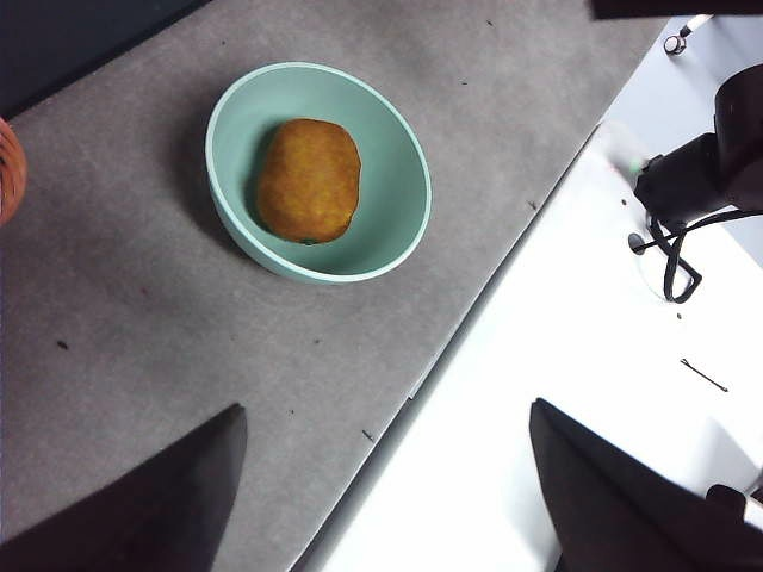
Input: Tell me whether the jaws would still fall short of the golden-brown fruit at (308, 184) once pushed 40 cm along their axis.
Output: No.
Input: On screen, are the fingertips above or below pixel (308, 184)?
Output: Below.
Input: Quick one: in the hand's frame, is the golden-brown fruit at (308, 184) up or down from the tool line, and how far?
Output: Up 2.3 cm.
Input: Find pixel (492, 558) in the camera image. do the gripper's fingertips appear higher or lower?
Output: Higher.
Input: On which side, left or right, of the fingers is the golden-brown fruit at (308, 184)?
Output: Left.
